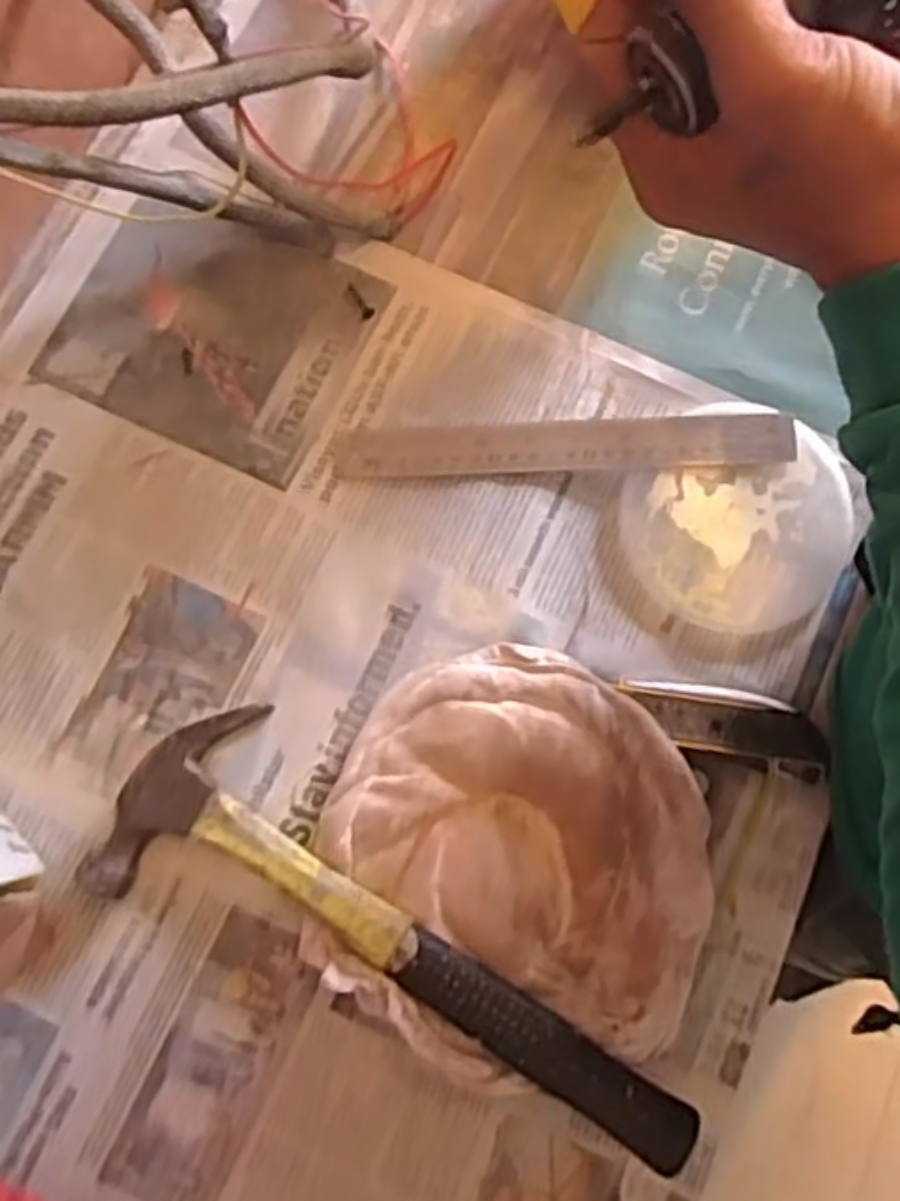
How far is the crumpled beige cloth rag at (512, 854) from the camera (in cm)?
49.6
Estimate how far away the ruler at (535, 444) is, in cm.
56.0
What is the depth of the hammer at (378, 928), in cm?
48.6
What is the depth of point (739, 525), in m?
0.546
